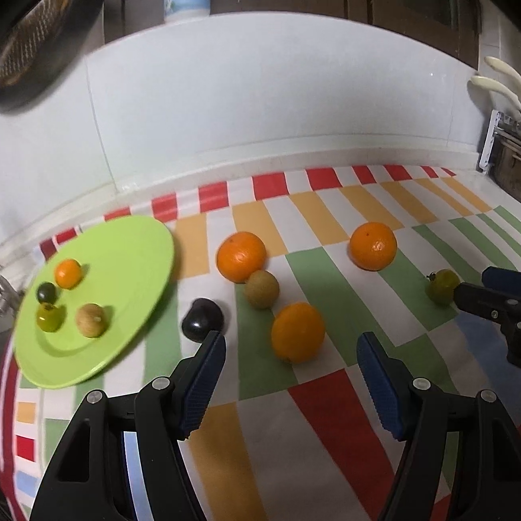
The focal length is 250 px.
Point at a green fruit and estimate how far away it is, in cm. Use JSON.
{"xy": [441, 286], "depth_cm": 16.4}
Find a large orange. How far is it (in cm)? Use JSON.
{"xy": [241, 254], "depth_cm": 17.9}
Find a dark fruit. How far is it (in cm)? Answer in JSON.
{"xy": [203, 317], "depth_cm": 14.7}
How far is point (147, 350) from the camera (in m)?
0.151
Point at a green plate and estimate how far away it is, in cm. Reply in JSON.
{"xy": [125, 255], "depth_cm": 21.6}
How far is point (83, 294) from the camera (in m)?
0.182
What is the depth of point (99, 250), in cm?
22.6
